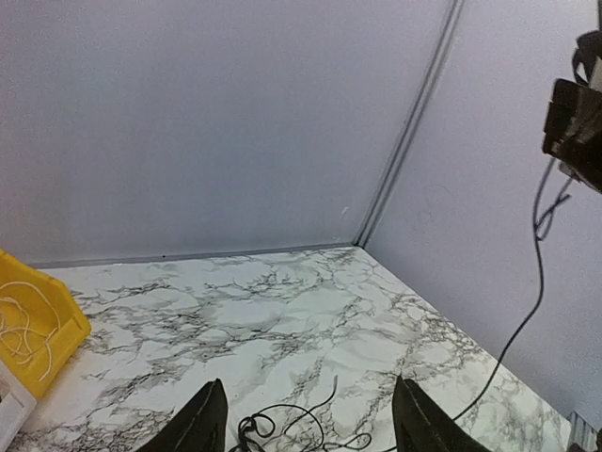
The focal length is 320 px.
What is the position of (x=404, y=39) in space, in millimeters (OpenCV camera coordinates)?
(223, -439, 609)

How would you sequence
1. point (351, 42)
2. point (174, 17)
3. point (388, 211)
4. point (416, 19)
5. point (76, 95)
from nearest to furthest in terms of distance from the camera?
point (76, 95) < point (174, 17) < point (351, 42) < point (416, 19) < point (388, 211)

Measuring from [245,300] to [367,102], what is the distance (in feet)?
1.57

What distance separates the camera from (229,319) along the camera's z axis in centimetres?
45.3

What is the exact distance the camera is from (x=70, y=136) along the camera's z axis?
1.133 feet

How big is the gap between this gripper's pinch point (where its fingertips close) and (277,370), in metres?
0.33

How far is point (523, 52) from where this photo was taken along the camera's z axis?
0.53 metres

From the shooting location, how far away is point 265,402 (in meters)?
0.34

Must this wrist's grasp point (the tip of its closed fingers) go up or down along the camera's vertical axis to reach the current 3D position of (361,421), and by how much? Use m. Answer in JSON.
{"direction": "down", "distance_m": 0.190}

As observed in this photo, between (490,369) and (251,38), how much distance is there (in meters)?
0.74

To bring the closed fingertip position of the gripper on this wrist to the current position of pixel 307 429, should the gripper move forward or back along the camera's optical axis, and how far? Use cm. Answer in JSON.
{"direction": "forward", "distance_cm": 23.3}

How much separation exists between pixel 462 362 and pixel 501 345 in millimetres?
170

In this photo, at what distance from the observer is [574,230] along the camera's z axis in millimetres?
490

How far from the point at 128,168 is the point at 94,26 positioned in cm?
21.8

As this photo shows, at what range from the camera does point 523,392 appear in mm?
483

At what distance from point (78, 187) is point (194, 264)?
242mm

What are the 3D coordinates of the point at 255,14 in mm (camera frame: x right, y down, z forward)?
(-80, -338, 410)

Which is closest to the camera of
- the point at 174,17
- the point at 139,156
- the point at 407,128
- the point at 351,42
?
the point at 174,17

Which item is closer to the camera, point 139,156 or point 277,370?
point 277,370

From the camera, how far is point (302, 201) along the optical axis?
690 millimetres

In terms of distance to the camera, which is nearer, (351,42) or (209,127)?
(209,127)

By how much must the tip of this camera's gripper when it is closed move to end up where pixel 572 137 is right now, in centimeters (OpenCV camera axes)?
(14.1, -10.4, 3.0)

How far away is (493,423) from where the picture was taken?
1.295ft

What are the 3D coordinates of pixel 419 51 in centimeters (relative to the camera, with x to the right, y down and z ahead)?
(27.6, -44.1, 65.5)

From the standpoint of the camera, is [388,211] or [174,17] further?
[388,211]

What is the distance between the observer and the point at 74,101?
0.33m

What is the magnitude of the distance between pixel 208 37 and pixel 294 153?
0.925ft
